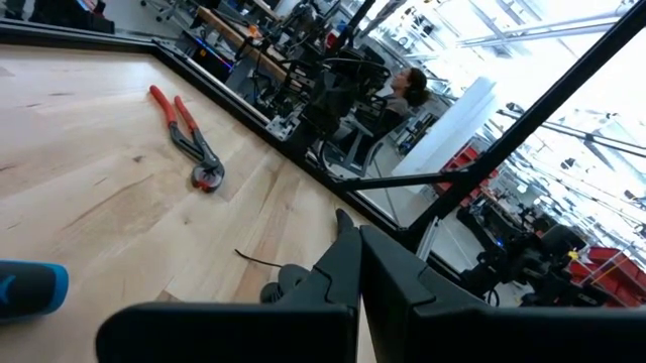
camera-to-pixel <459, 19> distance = 185.1 inches.
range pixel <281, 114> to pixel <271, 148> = 6.7 inches.
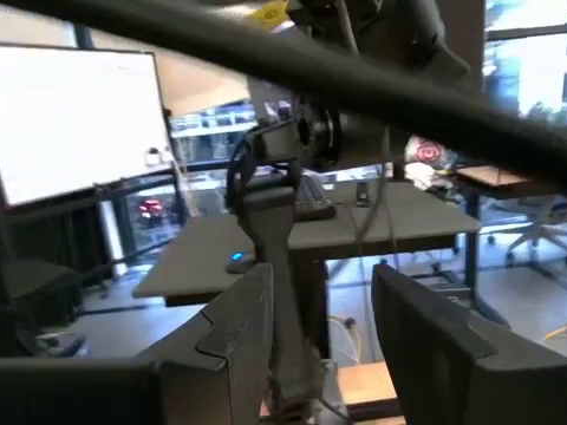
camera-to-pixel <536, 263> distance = 106.0 inches.
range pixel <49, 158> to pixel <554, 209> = 136.7 inches.
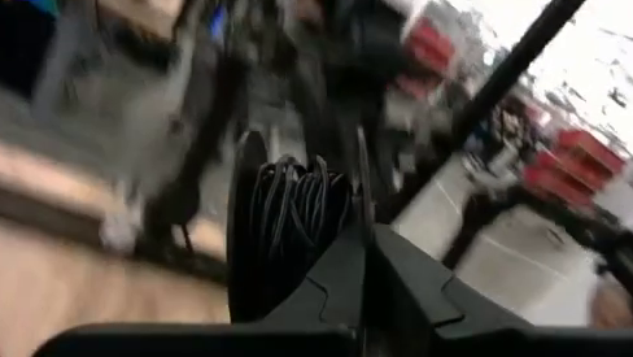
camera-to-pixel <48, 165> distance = 31.8 inches.
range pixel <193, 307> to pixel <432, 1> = 185.9 inches.
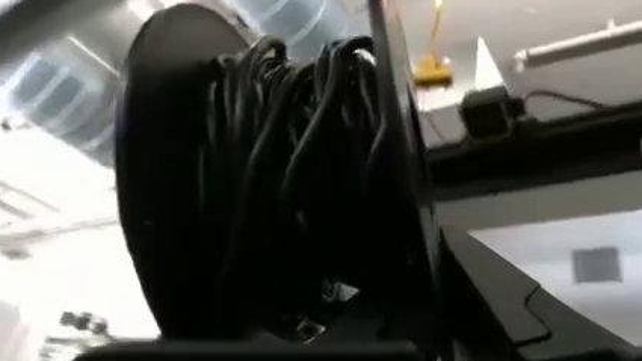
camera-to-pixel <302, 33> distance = 61.1 inches.
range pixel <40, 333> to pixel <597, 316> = 172.7 inches.
